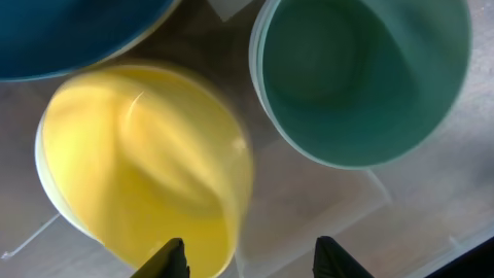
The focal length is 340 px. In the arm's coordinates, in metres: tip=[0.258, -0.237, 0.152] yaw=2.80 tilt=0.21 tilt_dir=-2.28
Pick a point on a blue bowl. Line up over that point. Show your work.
Blue bowl: pixel (34, 12)
Spot straight below the gripper: (236, 124)
Error right in the picture ≈ -0.118 m
Error up in the picture ≈ 0.074 m
Picture right, in the arm's axes = (cos(yaw), sin(yaw)) = (cos(2.80), sin(2.80)) = (-0.942, 0.335)
Picture up, in the arm's axes = (-sin(yaw), cos(yaw)) = (-0.335, -0.942)
Move = error right × picture right + error up × picture up = -0.118 × (-0.942, 0.335) + 0.074 × (-0.335, -0.942) = (0.086, -0.109) m
New position = tip + move = (0.258, -0.237) + (0.086, -0.109) = (0.344, -0.346) m
Length of the move = √(0.086² + (-0.109)²) = 0.139 m
Lined up before the move (within 0.02 m)? 0.139 ≥ 0.02, so no
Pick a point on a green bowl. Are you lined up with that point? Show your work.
Green bowl: pixel (363, 51)
Spot straight below the gripper: (236, 124)
Error right in the picture ≈ 0.072 m
Error up in the picture ≈ 0.054 m
Picture right, in the arm's axes = (cos(yaw), sin(yaw)) = (cos(2.80), sin(2.80)) = (-0.942, 0.335)
Picture up, in the arm's axes = (-sin(yaw), cos(yaw)) = (-0.335, -0.942)
Move = error right × picture right + error up × picture up = 0.072 × (-0.942, 0.335) + 0.054 × (-0.335, -0.942) = (-0.086, -0.027) m
New position = tip + move = (0.258, -0.237) + (-0.086, -0.027) = (0.172, -0.264) m
Length of the move = √((-0.086)² + (-0.027)²) = 0.090 m
Lined up (within 0.02 m)? 0.090 ≥ 0.02, so no
